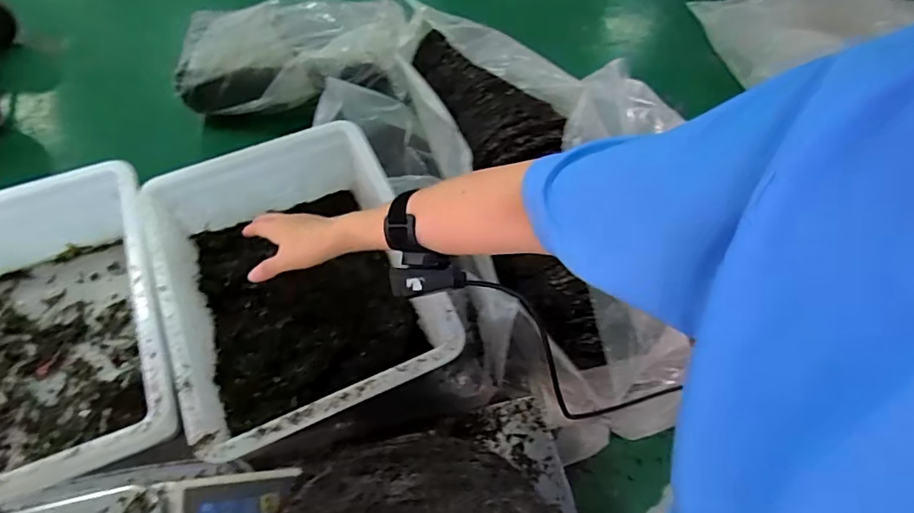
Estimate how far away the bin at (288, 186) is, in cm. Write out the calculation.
Edge pixels: (186, 441), (460, 317)
Real size ≈ 36.1 cm
Size in the image = √((460 − 186)² + (441 − 317)²) = 301 px
Focal length ≈ 520 px
Depth = focal length × real size ÷ size in the image = 520 × 36.1 ÷ 301 = 62.4 cm
